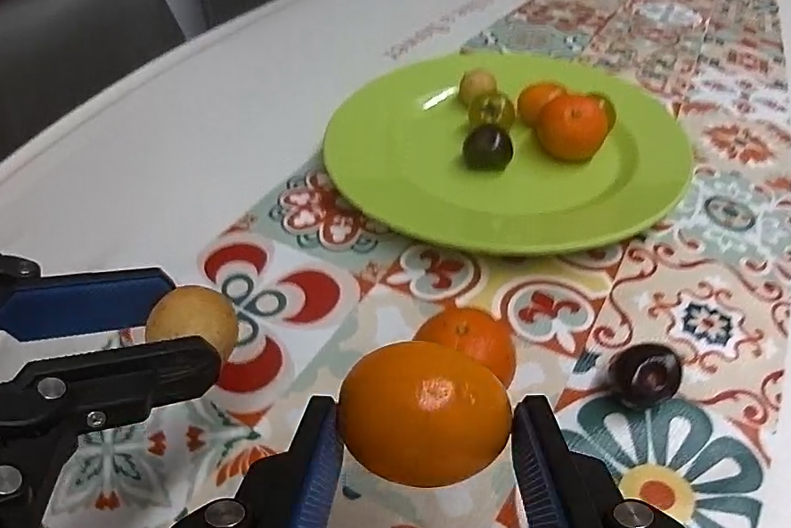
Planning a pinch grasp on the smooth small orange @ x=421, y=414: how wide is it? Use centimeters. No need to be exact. 4 centimeters
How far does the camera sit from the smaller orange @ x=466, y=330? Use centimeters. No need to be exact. 19 centimeters
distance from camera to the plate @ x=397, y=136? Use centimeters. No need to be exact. 34 centimeters
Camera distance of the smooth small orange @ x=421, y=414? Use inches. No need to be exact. 4 inches
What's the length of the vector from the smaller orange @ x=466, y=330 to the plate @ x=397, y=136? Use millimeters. 181 millimeters
